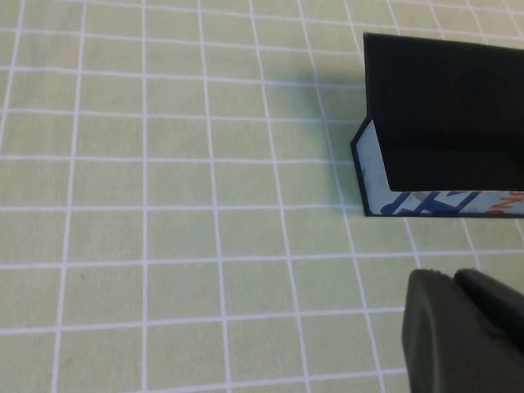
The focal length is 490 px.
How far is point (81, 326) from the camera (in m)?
0.294
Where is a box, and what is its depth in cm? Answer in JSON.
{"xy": [437, 145], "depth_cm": 38.8}
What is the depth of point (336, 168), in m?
0.388
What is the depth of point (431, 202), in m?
0.360
